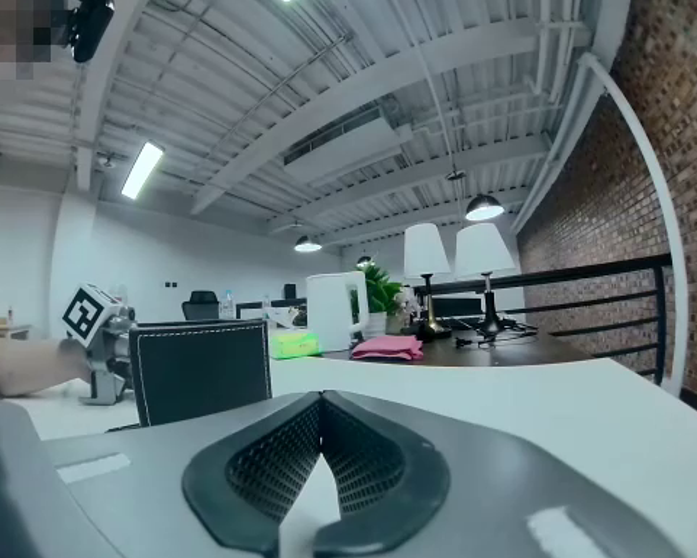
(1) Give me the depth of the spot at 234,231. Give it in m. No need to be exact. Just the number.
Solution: 4.08
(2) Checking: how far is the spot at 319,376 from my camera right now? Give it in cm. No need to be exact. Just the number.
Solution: 38
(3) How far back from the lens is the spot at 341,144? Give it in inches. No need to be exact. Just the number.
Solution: 97
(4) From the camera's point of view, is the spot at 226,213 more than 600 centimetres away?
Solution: No.
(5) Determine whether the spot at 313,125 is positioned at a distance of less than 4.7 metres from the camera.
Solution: Yes.
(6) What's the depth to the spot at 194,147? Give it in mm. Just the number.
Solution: 2353
